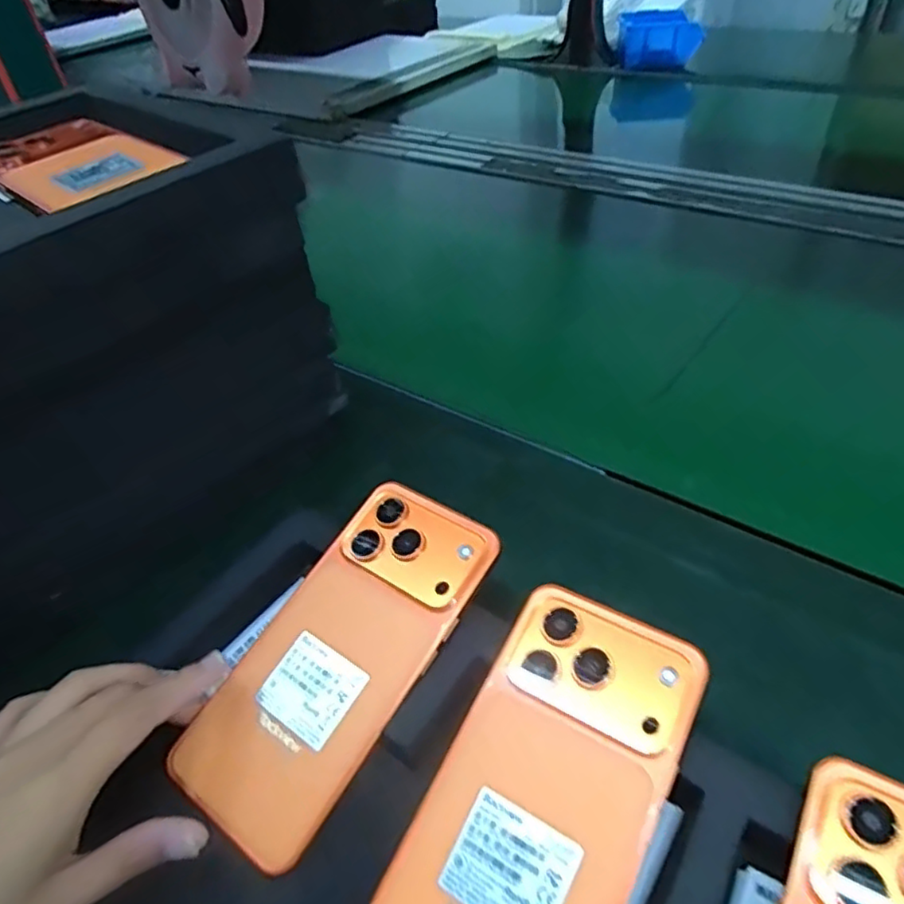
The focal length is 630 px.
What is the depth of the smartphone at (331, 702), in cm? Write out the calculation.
Opposite edges: (442, 505), (220, 830)
True span parallel to the image plane ≈ 17.6 cm
Span in pixels = √((442 − 220)² + (830 − 505)²) = 394 px
Distance = focal length × true span ÷ span in pixels = 630 × 17.6 ÷ 394 = 28.1 cm
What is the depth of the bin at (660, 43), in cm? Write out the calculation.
Opposite edges: (617, 39), (704, 39)
True span parallel to the image plane ≈ 14.8 cm
Span in pixels = 704 − 617 = 87 px
Distance = focal length × true span ÷ span in pixels = 630 × 14.8 ÷ 87 = 107.2 cm
